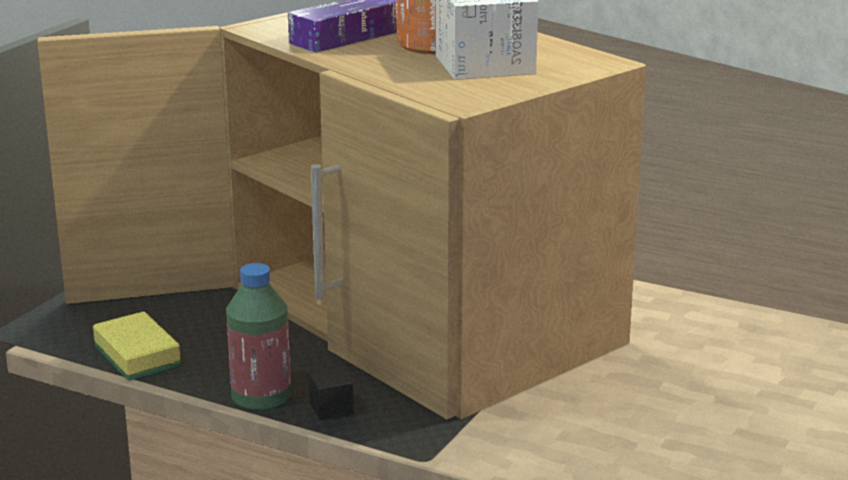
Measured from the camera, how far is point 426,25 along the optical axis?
5.284 feet

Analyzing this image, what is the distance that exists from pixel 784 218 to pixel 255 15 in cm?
238.4

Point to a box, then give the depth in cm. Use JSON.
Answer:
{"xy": [341, 23], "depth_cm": 164.5}

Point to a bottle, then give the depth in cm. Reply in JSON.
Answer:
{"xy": [258, 342], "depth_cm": 155.5}

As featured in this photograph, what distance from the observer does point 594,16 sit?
17.755 ft

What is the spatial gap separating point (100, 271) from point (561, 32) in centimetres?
381.0

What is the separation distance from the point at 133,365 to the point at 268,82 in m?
0.38

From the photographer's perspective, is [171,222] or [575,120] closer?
[575,120]

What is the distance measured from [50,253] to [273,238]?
0.47 meters

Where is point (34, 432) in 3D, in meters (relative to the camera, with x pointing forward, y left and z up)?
(2.214, 0.572, -0.283)

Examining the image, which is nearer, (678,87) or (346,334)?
(346,334)

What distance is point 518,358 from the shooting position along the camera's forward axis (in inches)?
62.95

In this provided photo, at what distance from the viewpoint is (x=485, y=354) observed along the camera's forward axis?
5.123ft

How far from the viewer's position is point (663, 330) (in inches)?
69.02

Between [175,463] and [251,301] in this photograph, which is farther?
[175,463]

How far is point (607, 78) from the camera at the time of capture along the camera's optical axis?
155.4cm

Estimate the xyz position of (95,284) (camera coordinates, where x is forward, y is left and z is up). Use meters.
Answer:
(1.810, 0.395, -0.053)

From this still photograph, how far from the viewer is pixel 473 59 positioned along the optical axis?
5.055 ft

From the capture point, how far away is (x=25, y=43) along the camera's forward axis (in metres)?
2.04
